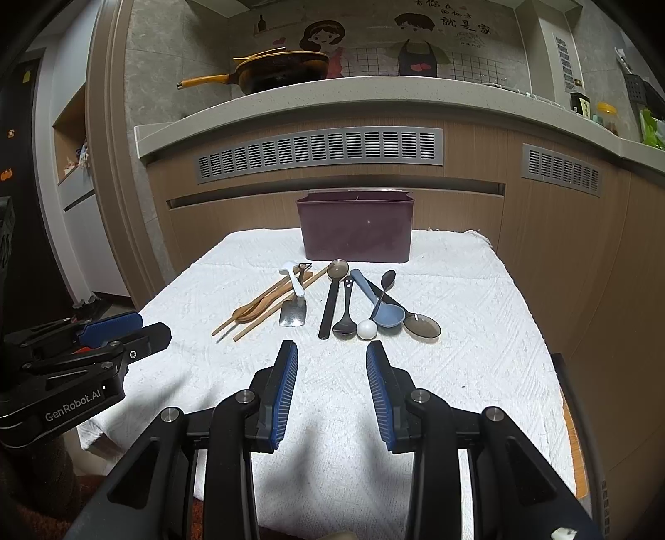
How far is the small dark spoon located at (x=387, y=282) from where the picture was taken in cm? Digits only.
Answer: 35
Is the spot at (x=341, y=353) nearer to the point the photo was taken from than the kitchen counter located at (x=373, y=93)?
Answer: Yes.
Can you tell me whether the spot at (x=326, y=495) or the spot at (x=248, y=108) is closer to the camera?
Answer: spot at (x=326, y=495)
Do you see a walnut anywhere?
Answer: No.
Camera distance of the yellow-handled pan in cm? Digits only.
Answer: 53
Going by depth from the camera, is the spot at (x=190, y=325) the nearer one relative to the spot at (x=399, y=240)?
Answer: Yes.
